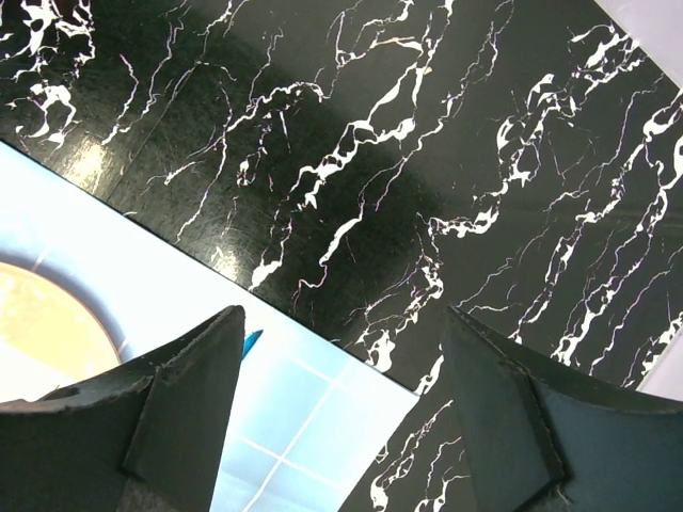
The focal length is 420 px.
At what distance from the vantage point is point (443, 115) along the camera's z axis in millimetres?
343

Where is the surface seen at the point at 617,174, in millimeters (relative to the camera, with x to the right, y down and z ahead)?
(251, -80, 382)

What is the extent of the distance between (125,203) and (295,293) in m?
0.146

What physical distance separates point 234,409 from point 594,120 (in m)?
0.404

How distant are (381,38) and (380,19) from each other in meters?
0.014

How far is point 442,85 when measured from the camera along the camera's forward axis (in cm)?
33.9

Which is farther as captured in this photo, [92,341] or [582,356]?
[582,356]

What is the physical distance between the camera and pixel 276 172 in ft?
1.071

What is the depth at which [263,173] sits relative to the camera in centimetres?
32.5

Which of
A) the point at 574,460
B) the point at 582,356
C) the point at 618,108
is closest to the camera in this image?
the point at 574,460

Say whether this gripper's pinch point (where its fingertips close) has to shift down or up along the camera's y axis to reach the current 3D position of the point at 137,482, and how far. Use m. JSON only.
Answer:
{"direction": "down", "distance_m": 0.020}

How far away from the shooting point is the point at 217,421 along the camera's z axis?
0.117 m

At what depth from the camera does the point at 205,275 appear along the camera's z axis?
328 millimetres

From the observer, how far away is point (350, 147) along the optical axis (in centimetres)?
33.4

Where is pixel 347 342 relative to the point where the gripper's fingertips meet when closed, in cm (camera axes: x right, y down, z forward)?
(0.3, 5.2, 21.1)

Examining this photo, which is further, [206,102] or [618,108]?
[618,108]

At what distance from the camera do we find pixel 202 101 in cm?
30.8

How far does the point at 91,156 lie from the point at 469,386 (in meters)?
0.307

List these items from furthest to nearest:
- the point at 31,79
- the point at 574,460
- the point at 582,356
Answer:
the point at 582,356, the point at 31,79, the point at 574,460

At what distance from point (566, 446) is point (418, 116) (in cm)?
31.2

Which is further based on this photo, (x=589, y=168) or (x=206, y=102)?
(x=589, y=168)

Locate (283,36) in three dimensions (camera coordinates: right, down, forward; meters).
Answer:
(-0.047, -0.168, 0.311)

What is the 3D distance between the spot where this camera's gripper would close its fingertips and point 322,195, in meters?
0.201

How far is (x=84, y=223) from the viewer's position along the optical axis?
1.002 ft

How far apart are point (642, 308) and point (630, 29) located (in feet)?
0.850

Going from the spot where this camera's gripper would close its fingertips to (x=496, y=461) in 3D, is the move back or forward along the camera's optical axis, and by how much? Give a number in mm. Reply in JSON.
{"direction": "back", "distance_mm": 54}

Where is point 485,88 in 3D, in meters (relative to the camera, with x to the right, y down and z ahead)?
(0.116, -0.144, 0.346)
